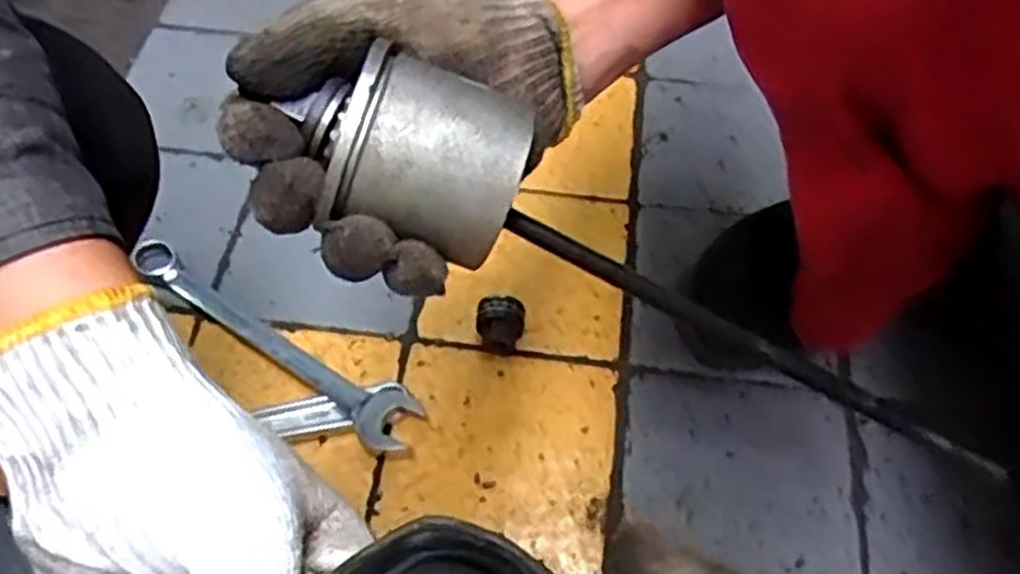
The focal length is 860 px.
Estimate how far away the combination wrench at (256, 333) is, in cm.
60.8
